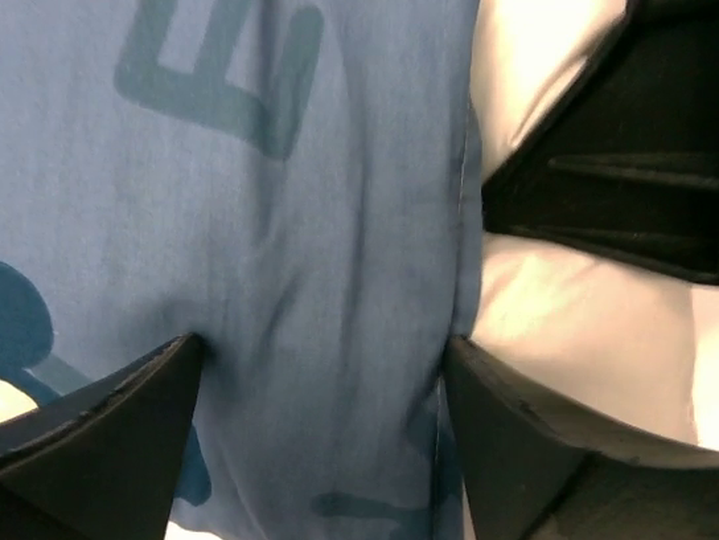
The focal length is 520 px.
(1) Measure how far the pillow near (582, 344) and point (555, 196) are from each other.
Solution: 4.2 cm
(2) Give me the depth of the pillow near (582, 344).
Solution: 14.6 cm
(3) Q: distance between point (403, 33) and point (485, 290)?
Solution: 7.2 cm
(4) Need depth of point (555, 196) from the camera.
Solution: 13.9 cm
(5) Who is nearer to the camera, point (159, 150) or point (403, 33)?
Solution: Point (403, 33)
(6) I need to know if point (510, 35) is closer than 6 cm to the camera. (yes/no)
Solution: No
